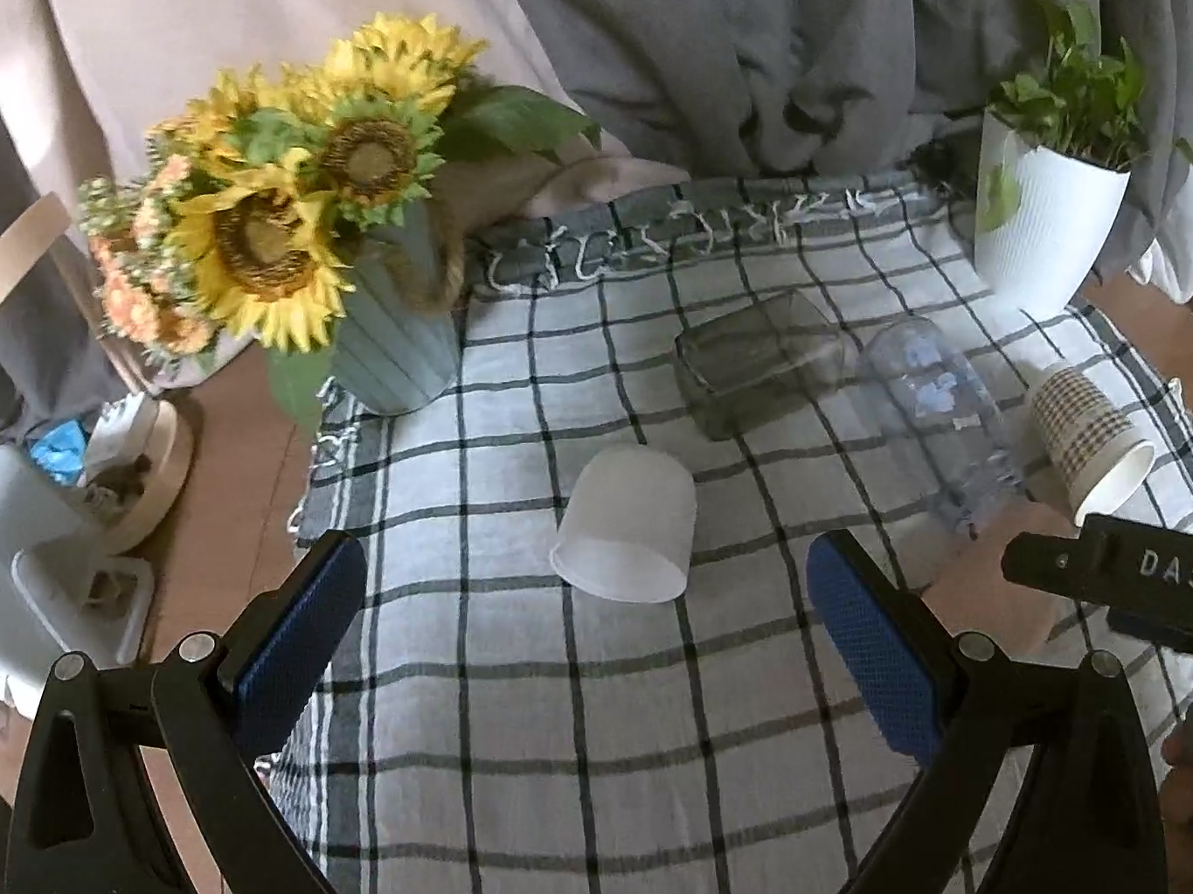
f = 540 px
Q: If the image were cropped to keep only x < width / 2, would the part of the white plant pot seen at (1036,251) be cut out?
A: Yes.
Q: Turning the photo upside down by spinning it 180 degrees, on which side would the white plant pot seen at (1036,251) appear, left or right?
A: Left.
